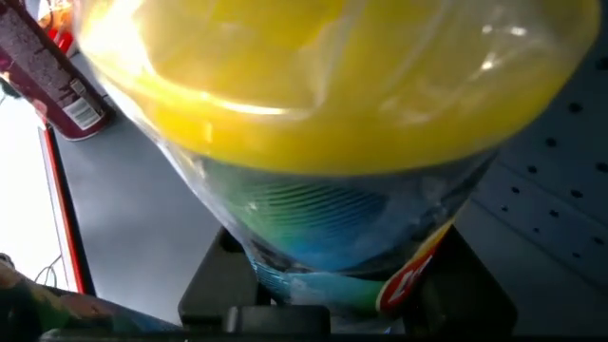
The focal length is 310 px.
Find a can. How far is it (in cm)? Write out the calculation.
Position in the image: (39, 71)
Endpoints: (19, 92), (63, 54)
Span in pixels = √((63 - 19)² + (92 - 54)²) = 58 px
Physical span ≈ 5.8 cm
Distance = focal length · physical span / span in pixels = 310 · 5.8 / 58 = 31.0 cm
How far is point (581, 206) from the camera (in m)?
0.180
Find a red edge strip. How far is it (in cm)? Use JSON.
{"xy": [68, 227], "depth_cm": 30.0}
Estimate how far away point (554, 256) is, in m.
0.210
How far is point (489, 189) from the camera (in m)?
0.227
